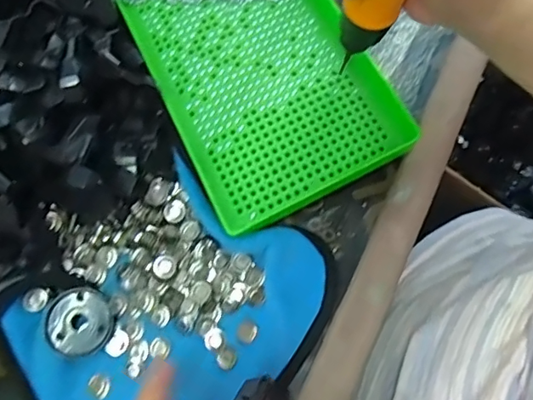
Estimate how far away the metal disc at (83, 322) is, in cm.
33.2
